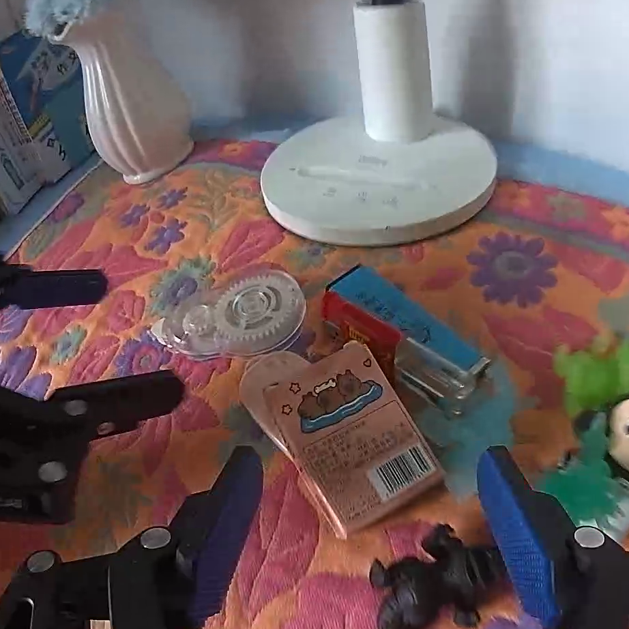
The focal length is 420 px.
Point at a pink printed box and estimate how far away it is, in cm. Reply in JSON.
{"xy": [354, 443], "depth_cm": 12.7}
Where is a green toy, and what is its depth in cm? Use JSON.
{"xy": [610, 371], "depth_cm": 13.9}
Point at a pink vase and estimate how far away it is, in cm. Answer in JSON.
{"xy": [132, 101], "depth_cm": 23.7}
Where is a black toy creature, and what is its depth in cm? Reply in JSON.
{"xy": [432, 586], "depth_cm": 10.9}
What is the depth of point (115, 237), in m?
0.26
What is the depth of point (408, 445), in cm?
13.0
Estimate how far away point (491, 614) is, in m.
0.11
